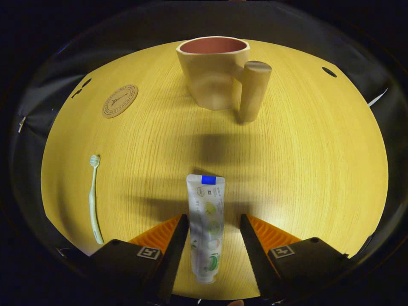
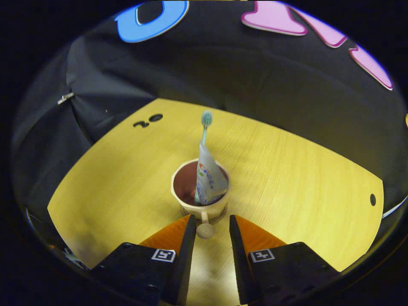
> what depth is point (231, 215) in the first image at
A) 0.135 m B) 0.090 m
A) 0.135 m
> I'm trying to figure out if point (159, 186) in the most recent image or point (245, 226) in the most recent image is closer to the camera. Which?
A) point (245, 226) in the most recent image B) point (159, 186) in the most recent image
A) point (245, 226) in the most recent image
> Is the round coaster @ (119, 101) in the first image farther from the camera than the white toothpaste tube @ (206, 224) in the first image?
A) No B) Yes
B) Yes
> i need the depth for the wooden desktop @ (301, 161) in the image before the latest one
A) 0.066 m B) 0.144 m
B) 0.144 m
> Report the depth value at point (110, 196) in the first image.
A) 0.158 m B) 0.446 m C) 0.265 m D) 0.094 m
A) 0.158 m
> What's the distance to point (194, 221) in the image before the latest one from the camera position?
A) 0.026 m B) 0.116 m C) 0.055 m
B) 0.116 m
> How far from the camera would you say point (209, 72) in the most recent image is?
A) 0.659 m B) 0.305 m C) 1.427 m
B) 0.305 m
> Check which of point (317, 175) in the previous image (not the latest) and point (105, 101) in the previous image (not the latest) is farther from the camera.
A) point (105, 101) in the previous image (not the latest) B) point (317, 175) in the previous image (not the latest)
A) point (105, 101) in the previous image (not the latest)
